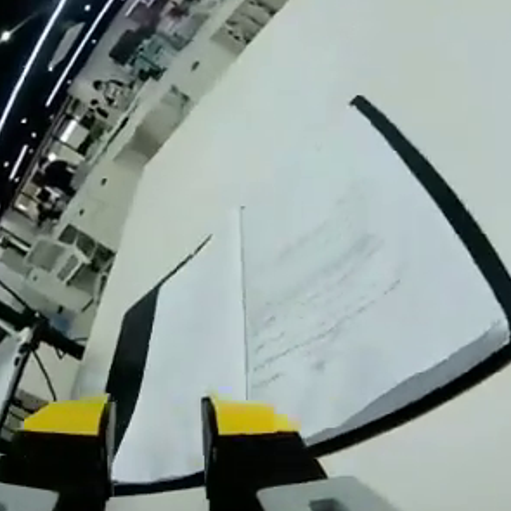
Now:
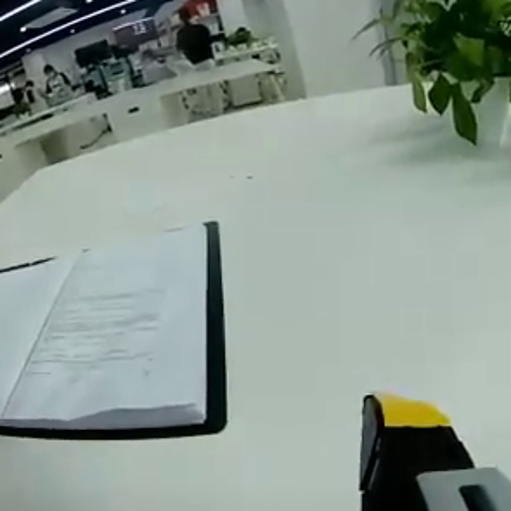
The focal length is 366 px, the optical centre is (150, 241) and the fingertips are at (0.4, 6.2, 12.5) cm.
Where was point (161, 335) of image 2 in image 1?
[395, 250]
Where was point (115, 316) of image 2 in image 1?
[322, 259]
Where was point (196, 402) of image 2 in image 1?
[499, 319]
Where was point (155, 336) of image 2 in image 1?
[388, 257]
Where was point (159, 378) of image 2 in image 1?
[429, 307]
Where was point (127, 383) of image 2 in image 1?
[392, 337]
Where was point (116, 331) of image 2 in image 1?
[337, 277]
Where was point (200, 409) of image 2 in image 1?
[503, 326]
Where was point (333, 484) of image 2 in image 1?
out of view
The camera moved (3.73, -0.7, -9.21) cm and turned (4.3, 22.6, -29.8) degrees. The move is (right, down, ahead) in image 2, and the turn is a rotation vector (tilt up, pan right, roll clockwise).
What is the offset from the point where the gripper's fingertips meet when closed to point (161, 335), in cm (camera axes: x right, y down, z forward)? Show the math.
In image 1: (395, 250)
Lens distortion: too large to triangulate
Depth: about 32.9 cm
Right of the camera: about 1.1 cm
Down from the camera: about 8.6 cm
From the fingertips = (right, down, depth) - fingertips = (1.1, 8.6, 32.9) - (0.4, 6.2, 12.5) = (0.7, 2.4, 20.4) cm
If I closed now, would that point be between the fingertips? no
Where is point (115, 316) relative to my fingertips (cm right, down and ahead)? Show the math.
In image 1: (322, 259)
Lens distortion: too large to triangulate
Depth: about 37.8 cm
Right of the camera: about -3.7 cm
Down from the camera: about 7.9 cm
From the fingertips = (right, down, depth) - fingertips = (-3.7, 7.9, 37.8) - (0.4, 6.2, 12.5) = (-4.1, 1.7, 25.3) cm
If I closed now, would that point be between the fingertips? no
